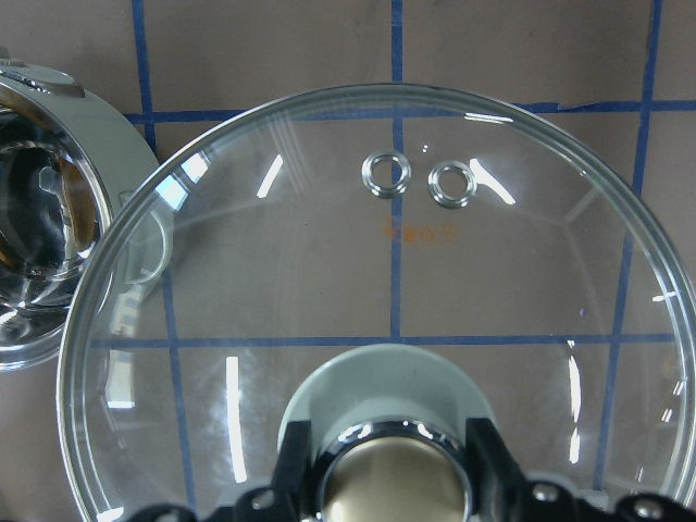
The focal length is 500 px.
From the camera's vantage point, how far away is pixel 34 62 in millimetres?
478

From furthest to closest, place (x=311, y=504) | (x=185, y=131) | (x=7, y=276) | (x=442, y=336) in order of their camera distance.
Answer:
(x=442, y=336), (x=185, y=131), (x=7, y=276), (x=311, y=504)

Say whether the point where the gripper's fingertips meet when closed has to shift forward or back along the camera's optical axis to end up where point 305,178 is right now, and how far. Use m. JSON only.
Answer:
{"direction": "forward", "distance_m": 0.060}

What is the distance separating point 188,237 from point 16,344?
0.303m

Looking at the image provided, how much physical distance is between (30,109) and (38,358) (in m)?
0.195

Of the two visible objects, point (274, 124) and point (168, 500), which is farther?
point (168, 500)

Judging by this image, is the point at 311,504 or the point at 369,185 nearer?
the point at 311,504

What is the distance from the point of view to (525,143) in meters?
0.189

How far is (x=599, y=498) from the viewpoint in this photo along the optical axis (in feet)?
0.480

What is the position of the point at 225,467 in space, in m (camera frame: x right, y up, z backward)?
(-0.071, -0.116, -0.277)

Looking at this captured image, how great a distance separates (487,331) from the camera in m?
0.536

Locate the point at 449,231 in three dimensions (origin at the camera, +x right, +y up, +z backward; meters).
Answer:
(0.095, 0.027, -0.504)

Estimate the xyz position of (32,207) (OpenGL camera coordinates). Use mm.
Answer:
(-291, 46, -452)

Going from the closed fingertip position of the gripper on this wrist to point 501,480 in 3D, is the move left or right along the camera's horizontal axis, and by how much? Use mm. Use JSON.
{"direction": "right", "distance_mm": 24}

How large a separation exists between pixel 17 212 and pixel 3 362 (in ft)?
0.437

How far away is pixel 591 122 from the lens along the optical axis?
0.482m

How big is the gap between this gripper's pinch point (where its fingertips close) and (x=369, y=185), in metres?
0.118

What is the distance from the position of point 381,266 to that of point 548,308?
17.7 cm

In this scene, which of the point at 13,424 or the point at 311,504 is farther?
the point at 13,424

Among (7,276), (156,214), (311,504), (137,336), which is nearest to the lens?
(311,504)

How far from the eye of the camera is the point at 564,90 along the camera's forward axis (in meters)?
0.475

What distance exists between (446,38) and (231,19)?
0.659ft

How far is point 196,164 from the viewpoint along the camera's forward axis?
18.4cm

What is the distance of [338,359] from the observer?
0.158 m

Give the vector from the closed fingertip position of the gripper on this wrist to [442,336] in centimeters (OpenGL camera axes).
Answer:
(8.3, -2.5, -37.9)

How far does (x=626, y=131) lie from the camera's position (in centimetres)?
48.3

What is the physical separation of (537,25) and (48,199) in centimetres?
47.5
